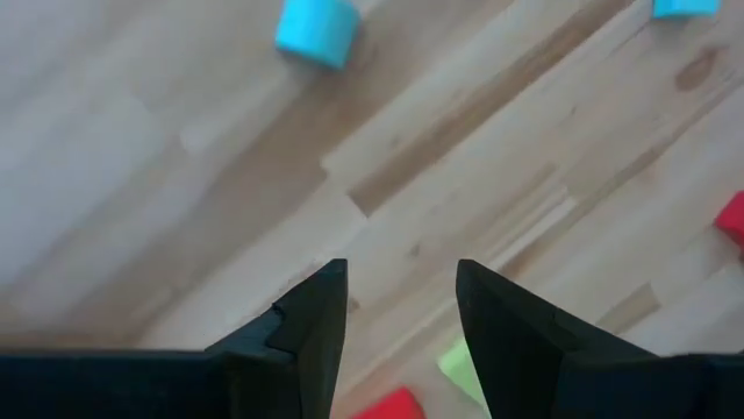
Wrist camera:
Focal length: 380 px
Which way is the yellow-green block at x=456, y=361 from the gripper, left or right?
right
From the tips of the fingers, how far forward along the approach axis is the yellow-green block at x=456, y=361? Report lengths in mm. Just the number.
110
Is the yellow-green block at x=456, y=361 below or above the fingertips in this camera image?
below
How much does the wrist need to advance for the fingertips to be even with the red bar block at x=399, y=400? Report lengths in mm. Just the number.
101
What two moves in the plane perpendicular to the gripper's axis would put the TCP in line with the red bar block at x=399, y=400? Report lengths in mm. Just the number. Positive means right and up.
[6, -153]
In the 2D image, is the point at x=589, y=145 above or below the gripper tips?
above
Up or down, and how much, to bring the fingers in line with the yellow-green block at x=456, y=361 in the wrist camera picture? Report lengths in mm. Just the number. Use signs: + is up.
-127
